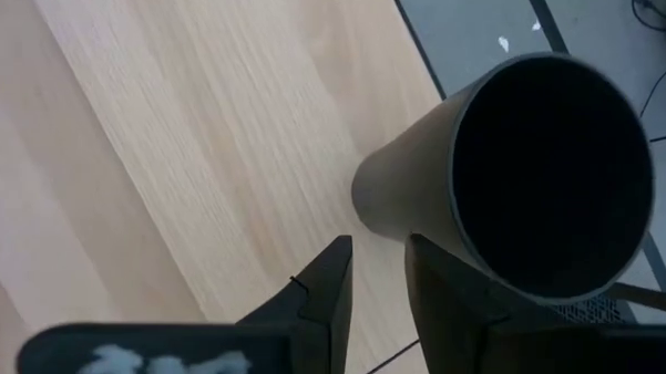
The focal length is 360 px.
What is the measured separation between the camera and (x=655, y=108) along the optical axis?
137.2 cm

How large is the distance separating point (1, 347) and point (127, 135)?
5.97 inches

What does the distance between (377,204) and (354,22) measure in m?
0.13

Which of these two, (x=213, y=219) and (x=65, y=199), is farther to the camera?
(x=65, y=199)

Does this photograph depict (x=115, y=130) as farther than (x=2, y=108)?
No

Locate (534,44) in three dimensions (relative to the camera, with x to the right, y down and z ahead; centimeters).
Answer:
(75.6, -53.4, 130.9)

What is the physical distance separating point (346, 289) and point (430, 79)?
19.6 centimetres

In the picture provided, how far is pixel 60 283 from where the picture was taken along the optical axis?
0.738 ft

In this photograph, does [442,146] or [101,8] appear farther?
[101,8]

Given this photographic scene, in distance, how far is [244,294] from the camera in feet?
0.67

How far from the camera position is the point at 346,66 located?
224mm

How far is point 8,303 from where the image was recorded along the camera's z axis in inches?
8.61

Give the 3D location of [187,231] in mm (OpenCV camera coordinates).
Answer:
(-80, 25, 200)

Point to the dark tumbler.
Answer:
[541, 175]

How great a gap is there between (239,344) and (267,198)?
0.18 meters

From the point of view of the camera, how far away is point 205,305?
20.0 cm

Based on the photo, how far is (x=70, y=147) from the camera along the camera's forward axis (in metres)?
0.23

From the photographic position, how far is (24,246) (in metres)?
0.22
